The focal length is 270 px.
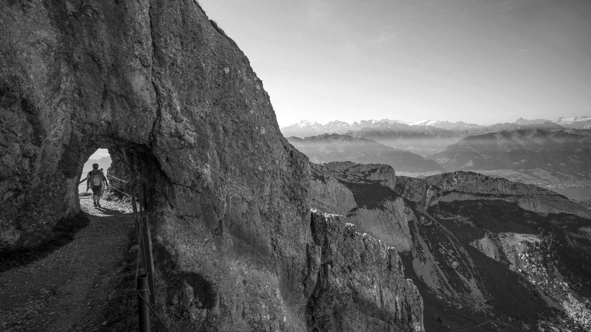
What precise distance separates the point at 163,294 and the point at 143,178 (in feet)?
19.1

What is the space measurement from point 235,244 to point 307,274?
23.9 feet

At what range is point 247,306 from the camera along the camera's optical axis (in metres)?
14.8

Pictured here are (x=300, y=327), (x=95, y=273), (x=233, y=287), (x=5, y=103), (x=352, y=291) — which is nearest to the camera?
(x=5, y=103)

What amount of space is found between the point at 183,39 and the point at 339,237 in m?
18.6

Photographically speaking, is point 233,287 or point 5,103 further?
point 233,287

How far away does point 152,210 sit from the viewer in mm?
13062

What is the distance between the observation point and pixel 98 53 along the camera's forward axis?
1148 cm

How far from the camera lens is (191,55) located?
13.8m

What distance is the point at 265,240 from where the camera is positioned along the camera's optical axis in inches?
661

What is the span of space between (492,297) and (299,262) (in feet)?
277

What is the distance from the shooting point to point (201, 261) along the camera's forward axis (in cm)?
1335

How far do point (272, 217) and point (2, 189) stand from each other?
41.4 ft

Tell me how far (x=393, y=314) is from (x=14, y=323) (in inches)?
1049

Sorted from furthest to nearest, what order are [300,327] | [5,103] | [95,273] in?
1. [300,327]
2. [95,273]
3. [5,103]

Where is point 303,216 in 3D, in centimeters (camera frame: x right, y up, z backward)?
(59, -382, -2023)

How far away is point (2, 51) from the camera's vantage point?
9312 millimetres

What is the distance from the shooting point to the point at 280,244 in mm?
17953

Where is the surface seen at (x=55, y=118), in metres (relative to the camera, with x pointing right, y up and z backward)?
(-10.08, 1.99, -11.33)

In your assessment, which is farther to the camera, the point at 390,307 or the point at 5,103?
the point at 390,307

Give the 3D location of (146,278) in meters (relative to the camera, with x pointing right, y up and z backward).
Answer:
(-2.87, -2.17, -5.19)

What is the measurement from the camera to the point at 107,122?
12.1 m

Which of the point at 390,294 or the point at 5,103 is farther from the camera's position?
the point at 390,294
